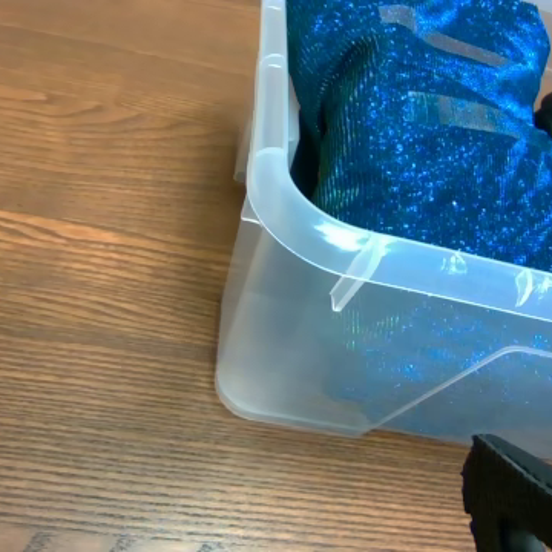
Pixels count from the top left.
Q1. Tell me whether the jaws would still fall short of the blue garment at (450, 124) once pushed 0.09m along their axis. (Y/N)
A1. Y

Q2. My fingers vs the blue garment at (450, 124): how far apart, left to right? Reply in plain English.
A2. From here, 0.090m right.

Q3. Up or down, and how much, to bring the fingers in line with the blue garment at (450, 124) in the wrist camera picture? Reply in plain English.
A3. You need 0.040m up.

